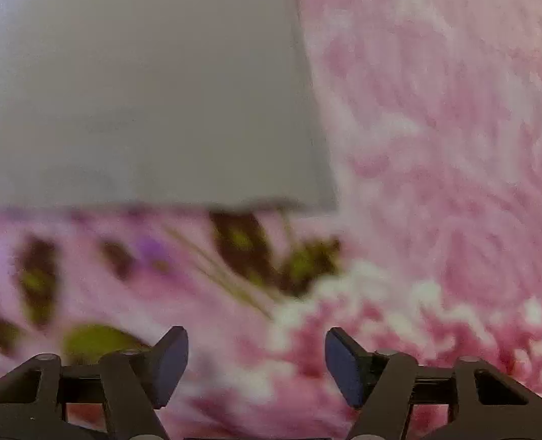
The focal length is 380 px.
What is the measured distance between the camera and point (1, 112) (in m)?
0.232

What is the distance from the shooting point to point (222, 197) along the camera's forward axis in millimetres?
193

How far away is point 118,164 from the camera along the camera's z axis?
206 mm

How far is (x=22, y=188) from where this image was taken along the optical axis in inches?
8.32

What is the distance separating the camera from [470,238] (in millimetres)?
175

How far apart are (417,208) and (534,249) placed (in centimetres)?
7.5

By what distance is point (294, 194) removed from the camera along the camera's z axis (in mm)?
190

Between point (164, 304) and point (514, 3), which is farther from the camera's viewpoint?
point (514, 3)

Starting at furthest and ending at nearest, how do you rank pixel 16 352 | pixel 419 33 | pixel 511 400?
1. pixel 419 33
2. pixel 16 352
3. pixel 511 400

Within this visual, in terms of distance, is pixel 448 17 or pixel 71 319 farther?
pixel 448 17

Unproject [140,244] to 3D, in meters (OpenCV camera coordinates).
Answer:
(-0.070, 0.012, 0.192)

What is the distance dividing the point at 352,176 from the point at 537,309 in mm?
127

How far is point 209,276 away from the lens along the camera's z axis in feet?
0.604

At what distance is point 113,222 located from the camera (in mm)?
197

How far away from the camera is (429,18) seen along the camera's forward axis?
218mm

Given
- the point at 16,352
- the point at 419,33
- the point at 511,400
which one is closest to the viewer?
the point at 511,400

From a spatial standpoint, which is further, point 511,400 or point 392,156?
point 392,156

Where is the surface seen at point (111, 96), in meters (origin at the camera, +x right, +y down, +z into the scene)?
(-0.104, -0.083, 0.220)

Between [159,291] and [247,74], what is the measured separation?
0.444 feet

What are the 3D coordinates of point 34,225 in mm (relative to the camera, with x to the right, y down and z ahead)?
(-150, 2, 204)

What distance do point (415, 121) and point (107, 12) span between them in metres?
0.246

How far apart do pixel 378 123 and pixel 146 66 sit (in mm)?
152

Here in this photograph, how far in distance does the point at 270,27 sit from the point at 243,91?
0.056 metres
